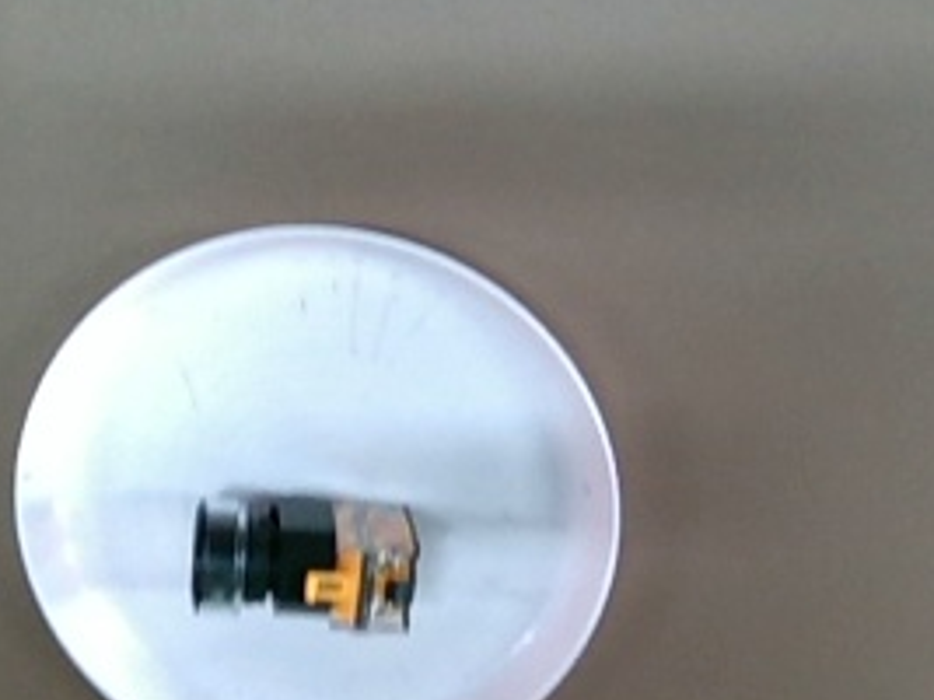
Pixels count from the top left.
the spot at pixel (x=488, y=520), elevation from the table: 0.00 meters
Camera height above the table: 0.40 meters
